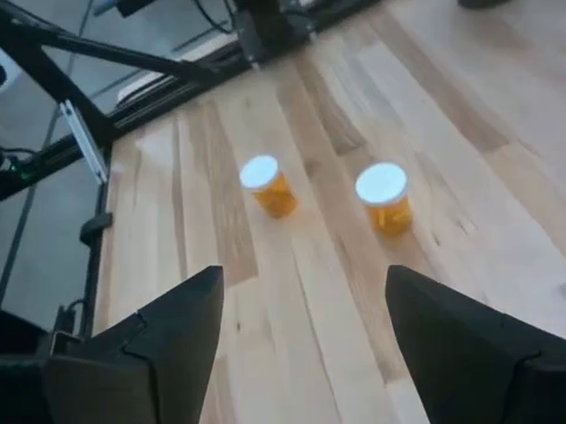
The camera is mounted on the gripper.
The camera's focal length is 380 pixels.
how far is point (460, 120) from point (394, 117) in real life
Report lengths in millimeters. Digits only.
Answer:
76
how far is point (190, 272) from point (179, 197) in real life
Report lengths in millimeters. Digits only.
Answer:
134
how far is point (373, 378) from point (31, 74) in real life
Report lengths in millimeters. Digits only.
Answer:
681
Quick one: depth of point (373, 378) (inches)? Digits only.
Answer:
12.6
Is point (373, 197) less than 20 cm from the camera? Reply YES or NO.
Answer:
NO
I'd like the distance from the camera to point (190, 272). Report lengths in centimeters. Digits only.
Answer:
46.0
